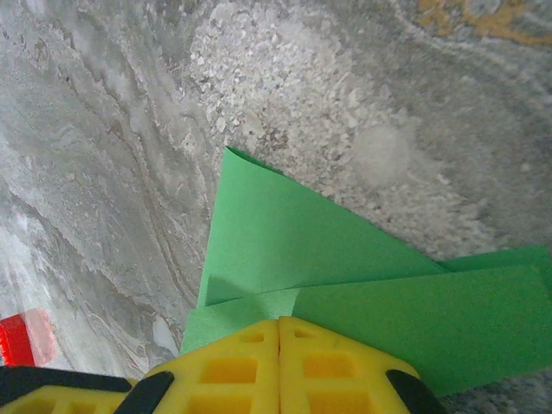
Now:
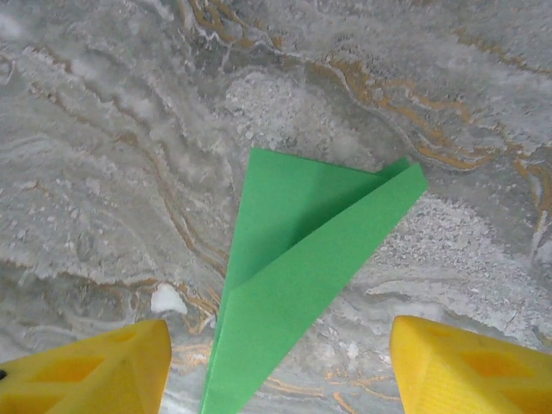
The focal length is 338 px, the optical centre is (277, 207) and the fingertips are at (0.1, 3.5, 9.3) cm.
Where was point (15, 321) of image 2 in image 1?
[84, 302]
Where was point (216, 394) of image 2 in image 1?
out of view
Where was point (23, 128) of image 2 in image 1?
[61, 117]
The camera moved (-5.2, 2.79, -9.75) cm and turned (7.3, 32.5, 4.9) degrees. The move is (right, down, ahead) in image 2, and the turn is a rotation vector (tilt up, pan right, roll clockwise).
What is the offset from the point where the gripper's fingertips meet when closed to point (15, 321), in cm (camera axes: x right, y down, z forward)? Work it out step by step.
In image 1: (84, 302)
Lens distortion: small
Without the rotation = (84, 302) rotated by (-7.3, -32.5, -4.9) degrees = (-383, 510)
Parallax in x = -383 - 15 = -398 px
Pixels from centre = -383 - 277 = -660 px
Depth = (focal length * move right - pixels from centre * move ahead) / parallax = (338 * (-5.2) - (-660) * (-9.75)) / (-398) = (-1757.6 - 6435) / (-398) = -8192.6 / (-398) = 20.6 cm
Right of the camera ~ -16.2 cm
Down from the camera ~ 7.0 cm
From the fingertips = (right, down, depth) - fingertips = (-16.2, 7.0, 20.6) - (0.1, 3.5, 9.3) = (-16.3, 3.5, 11.3) cm
Between the fingers? no
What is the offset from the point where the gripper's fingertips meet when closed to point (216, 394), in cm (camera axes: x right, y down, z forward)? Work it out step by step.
In image 1: out of view, so can't triangulate
Depth ~ 17.0 cm
Right of the camera = (x - centre x) * depth / focal length = (216 - 277) * 17.0 / 338 = -3.1 cm
Down from the camera = (y - centre y) * depth / focal length = (394 - 207) * 17.0 / 338 = 9.4 cm
From the fingertips = (right, down, depth) - fingertips = (-3.1, 9.4, 17.0) - (0.1, 3.5, 9.3) = (-3.2, 5.9, 7.7) cm
Between the fingers? no
